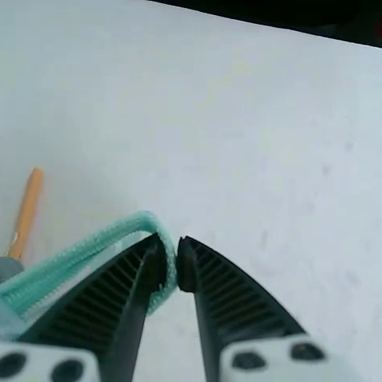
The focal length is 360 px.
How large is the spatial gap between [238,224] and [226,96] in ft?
0.432

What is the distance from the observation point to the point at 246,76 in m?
0.375

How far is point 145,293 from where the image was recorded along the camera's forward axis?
121 mm

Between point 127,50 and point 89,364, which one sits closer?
point 89,364

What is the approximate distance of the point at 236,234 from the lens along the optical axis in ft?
1.076

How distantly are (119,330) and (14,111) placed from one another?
34.4 cm

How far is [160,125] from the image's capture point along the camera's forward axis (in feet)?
1.184

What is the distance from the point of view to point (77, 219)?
0.333 metres

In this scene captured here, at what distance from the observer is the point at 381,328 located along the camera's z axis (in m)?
0.305

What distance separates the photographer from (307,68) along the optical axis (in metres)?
0.375

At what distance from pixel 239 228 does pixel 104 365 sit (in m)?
0.258

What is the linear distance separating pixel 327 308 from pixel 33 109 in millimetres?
337

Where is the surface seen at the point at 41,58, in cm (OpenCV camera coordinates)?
(-16.2, -14.4, 38.6)

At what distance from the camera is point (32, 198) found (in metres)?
0.336

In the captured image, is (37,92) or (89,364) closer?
(89,364)

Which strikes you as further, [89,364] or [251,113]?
[251,113]

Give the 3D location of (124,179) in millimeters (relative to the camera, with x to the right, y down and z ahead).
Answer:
(-64, -11, 345)
